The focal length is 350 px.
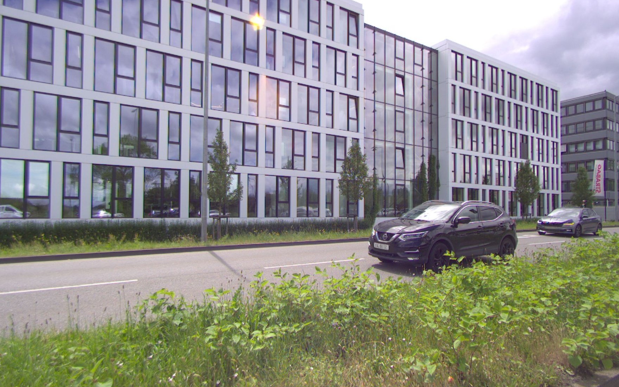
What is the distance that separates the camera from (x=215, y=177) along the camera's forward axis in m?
18.3

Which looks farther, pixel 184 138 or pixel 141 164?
pixel 184 138

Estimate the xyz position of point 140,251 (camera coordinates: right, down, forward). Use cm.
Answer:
(-484, 160, 980)

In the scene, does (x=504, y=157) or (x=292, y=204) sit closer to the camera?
(x=292, y=204)

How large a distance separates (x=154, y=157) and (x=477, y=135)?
113ft

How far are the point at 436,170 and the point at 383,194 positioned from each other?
8288 millimetres

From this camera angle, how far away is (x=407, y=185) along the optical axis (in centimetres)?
3576

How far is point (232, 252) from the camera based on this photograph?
9.85 metres

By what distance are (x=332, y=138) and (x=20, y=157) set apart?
67.6ft

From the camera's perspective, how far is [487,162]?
41335mm

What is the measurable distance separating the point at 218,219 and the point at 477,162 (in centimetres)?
3044

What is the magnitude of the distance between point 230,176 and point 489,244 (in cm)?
1298

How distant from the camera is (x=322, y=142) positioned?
28077 millimetres

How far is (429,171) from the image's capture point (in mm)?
36943

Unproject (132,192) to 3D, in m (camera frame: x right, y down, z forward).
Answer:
(-10.57, -0.06, 20.48)

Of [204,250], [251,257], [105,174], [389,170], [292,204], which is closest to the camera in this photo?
[251,257]

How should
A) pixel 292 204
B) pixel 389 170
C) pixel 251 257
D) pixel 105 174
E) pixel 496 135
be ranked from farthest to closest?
pixel 496 135 > pixel 389 170 > pixel 292 204 > pixel 105 174 > pixel 251 257

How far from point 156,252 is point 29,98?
48.4ft

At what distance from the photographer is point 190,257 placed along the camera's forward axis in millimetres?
8685

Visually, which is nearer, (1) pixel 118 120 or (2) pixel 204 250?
(2) pixel 204 250

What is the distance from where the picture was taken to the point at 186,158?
72.9ft

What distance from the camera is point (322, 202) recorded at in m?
27.9

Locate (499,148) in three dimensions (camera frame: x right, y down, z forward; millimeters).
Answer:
(22666, -5140, 42109)
